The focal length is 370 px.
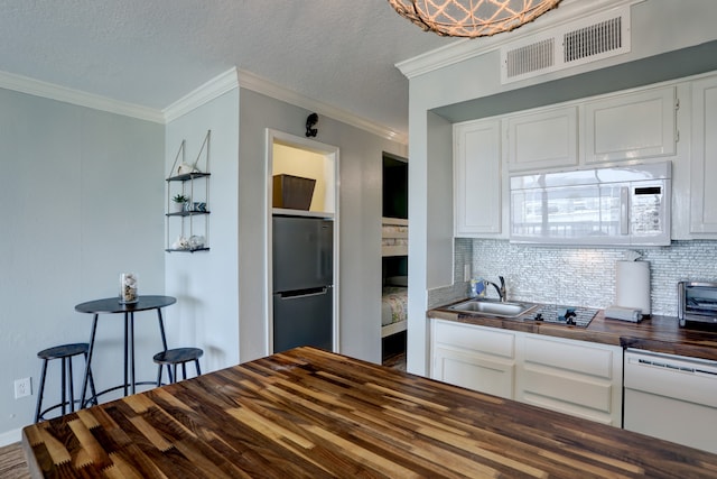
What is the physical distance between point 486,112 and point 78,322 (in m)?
3.40

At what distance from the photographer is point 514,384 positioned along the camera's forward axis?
214 cm

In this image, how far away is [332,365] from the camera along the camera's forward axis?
1.43 m

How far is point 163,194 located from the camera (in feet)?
11.1

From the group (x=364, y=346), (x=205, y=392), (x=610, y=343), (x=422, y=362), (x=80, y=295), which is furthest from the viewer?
(x=364, y=346)

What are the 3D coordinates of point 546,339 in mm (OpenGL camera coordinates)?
(1020, -542, -2035)

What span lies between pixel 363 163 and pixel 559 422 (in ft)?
9.61

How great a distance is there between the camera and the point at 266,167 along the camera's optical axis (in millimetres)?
2773

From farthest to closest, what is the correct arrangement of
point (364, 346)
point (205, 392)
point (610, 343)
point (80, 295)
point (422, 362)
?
1. point (364, 346)
2. point (80, 295)
3. point (422, 362)
4. point (610, 343)
5. point (205, 392)

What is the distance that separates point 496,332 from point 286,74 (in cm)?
218

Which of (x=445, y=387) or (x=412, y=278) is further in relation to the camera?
(x=412, y=278)

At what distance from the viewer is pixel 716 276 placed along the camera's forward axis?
207 centimetres

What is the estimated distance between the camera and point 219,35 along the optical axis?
2090mm

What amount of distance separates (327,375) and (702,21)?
7.01ft

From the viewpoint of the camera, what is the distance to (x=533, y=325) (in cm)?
206

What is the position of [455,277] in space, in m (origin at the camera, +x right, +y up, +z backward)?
(0.71, -0.28, -2.73)

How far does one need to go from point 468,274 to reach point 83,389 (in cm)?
288

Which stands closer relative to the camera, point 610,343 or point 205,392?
point 205,392

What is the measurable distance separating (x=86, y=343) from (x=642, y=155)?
152 inches

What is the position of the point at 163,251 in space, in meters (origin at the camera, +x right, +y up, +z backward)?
(-1.78, -0.11, -3.40)

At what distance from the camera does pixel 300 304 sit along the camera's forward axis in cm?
301

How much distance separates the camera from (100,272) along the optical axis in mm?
3031

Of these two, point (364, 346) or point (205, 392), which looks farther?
point (364, 346)
